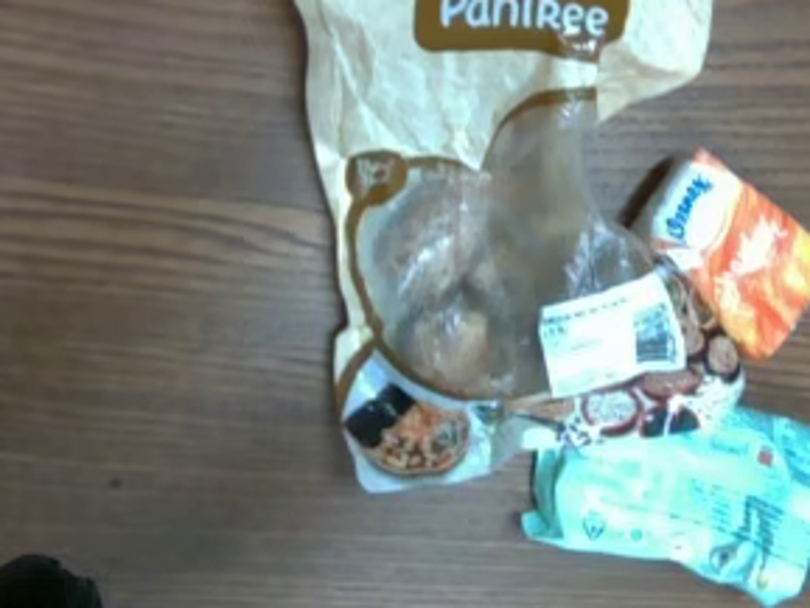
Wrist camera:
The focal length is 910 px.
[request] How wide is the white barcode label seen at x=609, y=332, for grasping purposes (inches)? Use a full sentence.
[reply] A grasp on the white barcode label seen at x=609, y=332 requires a jaw opening of about 1.2 inches.
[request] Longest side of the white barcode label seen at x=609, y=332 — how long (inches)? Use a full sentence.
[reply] Lengthwise, the white barcode label seen at x=609, y=332 comes in at around 1.9 inches.
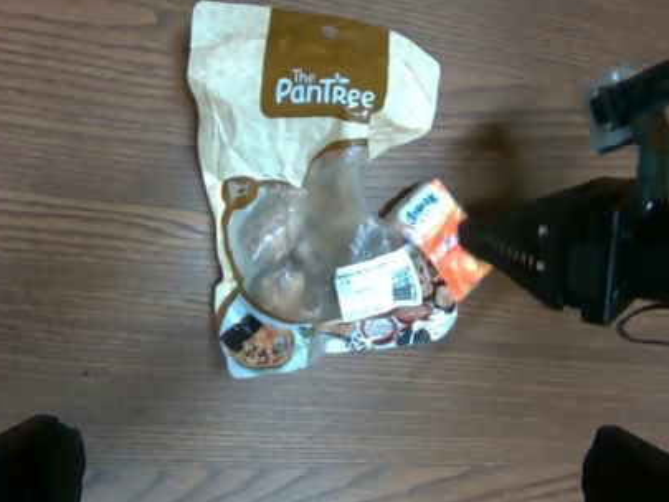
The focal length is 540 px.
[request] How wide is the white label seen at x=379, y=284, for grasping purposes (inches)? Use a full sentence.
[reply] A grasp on the white label seen at x=379, y=284 requires a jaw opening of about 1.2 inches.
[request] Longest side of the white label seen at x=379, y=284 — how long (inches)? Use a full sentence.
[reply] Lengthwise, the white label seen at x=379, y=284 comes in at around 1.9 inches.
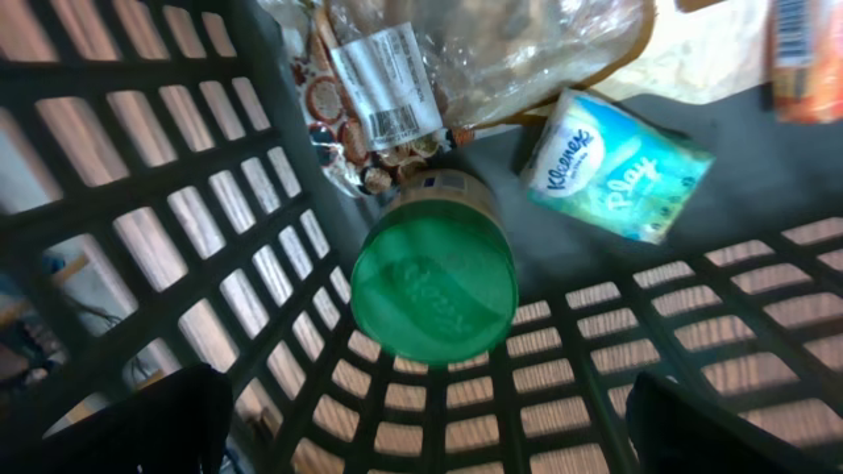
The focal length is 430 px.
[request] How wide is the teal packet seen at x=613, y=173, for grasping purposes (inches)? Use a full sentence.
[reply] A grasp on the teal packet seen at x=613, y=173 requires a jaw opening of about 2.0 inches.
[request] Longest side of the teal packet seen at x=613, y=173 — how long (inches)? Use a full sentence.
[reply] Lengthwise, the teal packet seen at x=613, y=173 comes in at around 2.9 inches.
